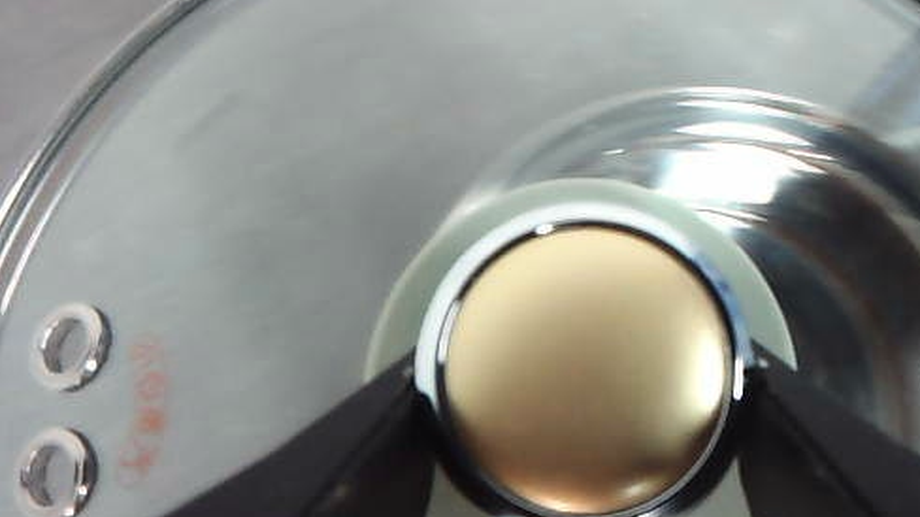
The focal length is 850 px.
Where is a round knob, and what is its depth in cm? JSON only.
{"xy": [591, 336], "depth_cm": 10.8}
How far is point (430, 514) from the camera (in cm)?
12.0
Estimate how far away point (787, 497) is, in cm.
10.2
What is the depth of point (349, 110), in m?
0.441
